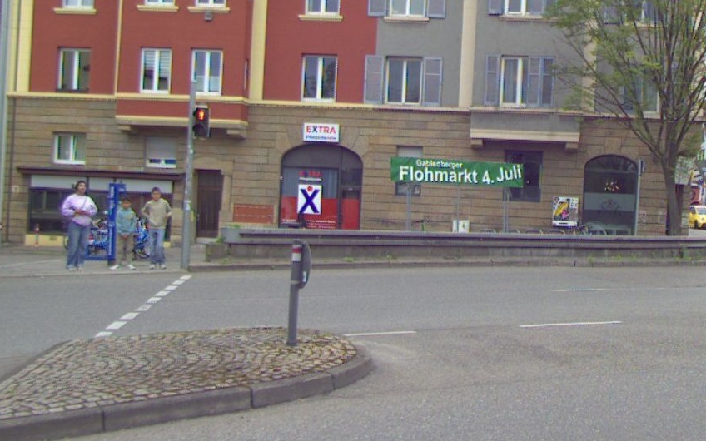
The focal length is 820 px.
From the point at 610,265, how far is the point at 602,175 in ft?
41.3

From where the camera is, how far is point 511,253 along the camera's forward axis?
62.1 ft

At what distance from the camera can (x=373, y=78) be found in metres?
31.1

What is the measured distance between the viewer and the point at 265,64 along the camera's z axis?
3200 cm

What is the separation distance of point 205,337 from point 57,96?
28607mm

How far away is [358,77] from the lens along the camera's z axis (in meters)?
31.3

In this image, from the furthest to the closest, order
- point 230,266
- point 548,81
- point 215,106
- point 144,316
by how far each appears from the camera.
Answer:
point 215,106
point 548,81
point 230,266
point 144,316

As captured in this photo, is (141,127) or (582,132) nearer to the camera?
(582,132)

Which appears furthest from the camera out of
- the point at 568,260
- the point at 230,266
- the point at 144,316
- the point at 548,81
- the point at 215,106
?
the point at 215,106

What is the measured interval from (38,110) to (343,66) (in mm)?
12234

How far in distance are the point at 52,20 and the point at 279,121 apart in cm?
990

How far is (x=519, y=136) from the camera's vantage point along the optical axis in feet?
98.5

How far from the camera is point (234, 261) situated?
1584cm

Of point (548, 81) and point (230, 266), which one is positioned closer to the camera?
point (230, 266)

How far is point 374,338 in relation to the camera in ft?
28.7

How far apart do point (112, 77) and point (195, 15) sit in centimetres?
397

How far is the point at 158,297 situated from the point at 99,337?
386 centimetres

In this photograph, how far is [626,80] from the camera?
96.3 feet

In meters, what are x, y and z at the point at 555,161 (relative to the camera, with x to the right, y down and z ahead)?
(7.55, -2.11, 29.80)

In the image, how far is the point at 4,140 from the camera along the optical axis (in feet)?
112

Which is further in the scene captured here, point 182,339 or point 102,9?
point 102,9

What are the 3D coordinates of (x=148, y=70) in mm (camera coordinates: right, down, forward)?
(-8806, -6324, 37075)

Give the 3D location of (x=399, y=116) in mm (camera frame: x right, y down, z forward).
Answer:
(1790, -3784, 30997)
